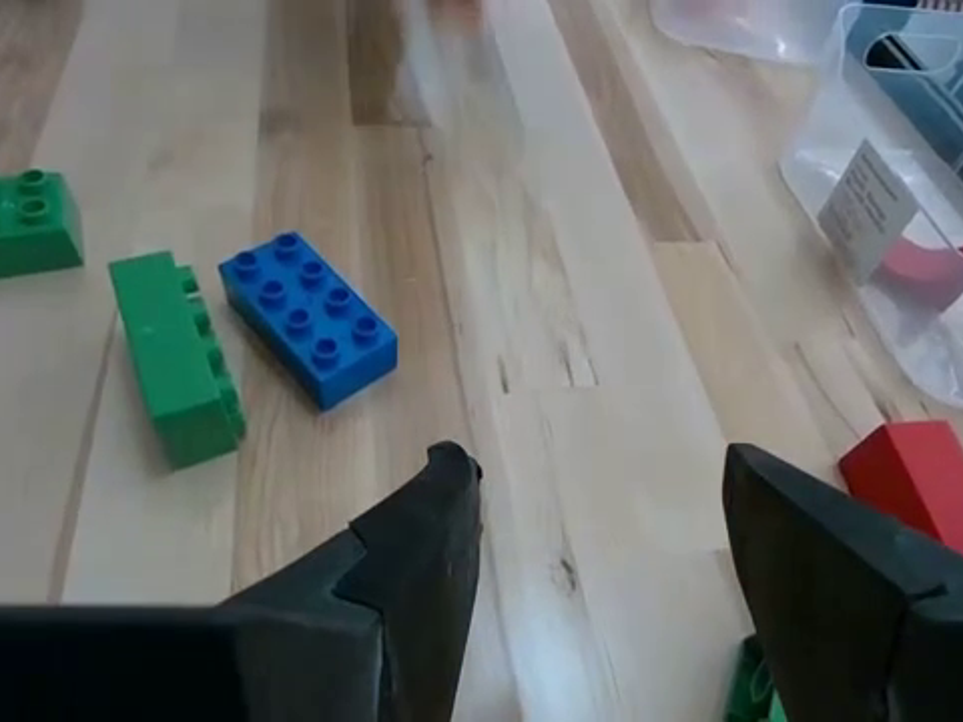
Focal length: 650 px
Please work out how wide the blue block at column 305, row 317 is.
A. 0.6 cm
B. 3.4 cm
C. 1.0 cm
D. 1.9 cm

B

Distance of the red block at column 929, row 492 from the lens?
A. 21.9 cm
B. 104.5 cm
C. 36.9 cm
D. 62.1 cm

A

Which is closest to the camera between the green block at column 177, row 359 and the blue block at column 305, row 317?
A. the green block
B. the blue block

A

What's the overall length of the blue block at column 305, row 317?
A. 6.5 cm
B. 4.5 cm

A

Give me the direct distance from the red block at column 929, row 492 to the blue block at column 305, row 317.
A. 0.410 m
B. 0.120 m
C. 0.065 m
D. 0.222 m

D

